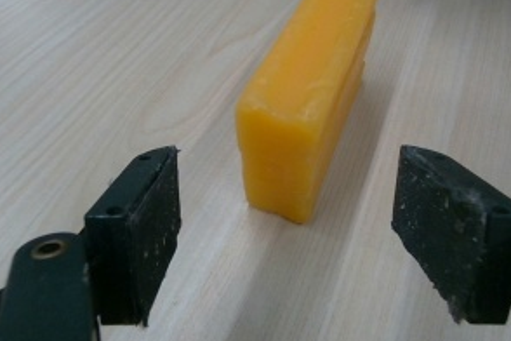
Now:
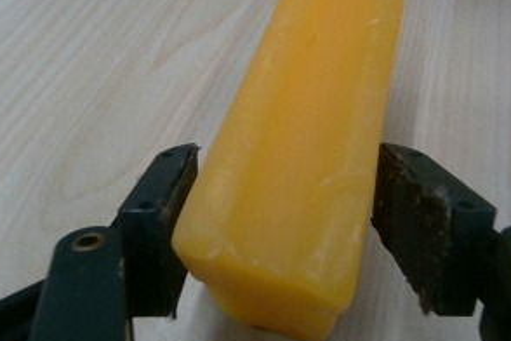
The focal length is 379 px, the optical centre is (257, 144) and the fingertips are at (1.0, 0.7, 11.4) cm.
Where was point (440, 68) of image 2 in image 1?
[413, 72]
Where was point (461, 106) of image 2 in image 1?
[423, 98]
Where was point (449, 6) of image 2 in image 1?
[426, 31]
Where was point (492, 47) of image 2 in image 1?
[453, 61]
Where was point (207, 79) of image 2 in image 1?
[245, 67]
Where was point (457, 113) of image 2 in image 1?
[420, 102]
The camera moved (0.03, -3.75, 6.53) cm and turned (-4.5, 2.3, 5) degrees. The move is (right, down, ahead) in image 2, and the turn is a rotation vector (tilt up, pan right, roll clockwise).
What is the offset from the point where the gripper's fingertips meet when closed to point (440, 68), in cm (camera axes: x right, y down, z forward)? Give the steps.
Same point in image 1: (413, 72)
Lens distortion: small
Without the rotation = (413, 72) rotated by (4.5, -2.3, -5) degrees = (390, 29)
Disparity in x = 390 − 440 = -50 px
Pixels from centre = 390 − 257 = 133 px
Depth = (focal length × move right − pixels from centre × move ahead) / disparity = (379 × 0.03 − 133 × 6.53) / (-50) = (11.37 − 868.49) / (-50) = -857.12 / (-50) = 17.1 cm
Right of the camera = (x − centre x) × depth / focal length = (440 − 257) × 17.1 / 379 = 8.3 cm
Down from the camera = (y − centre y) × depth / focal length = (68 − 144) × 17.1 / 379 = -3.4 cm
From the fingertips = (right, down, depth) − fingertips = (8.3, -3.4, 17.1) − (1.0, 0.7, 11.4) = (7.3, -4.1, 5.7) cm
Between the fingers? no
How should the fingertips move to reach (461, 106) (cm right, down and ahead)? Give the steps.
Same point in image 1: (423, 98)
Lens distortion: small
Without the rotation = (423, 98) rotated by (4.5, -2.3, -5) degrees = (401, 55)
Disparity in x = 401 − 461 = -60 px
Pixels from centre = 401 − 257 = 144 px
Depth = (focal length × move right − pixels from centre × move ahead) / disparity = (379 × 0.03 − 144 × 6.53) / (-60) = (11.37 − 940.32) / (-60) = -928.95 / (-60) = 15.5 cm
Right of the camera = (x − centre x) × depth / focal length = (461 − 257) × 15.5 / 379 = 8.3 cm
Down from the camera = (y − centre y) × depth / focal length = (106 − 144) × 15.5 / 379 = -1.6 cm
From the fingertips = (right, down, depth) − fingertips = (8.3, -1.6, 15.5) − (1.0, 0.7, 11.4) = (7.3, -2.3, 4.1) cm
Between the fingers? no
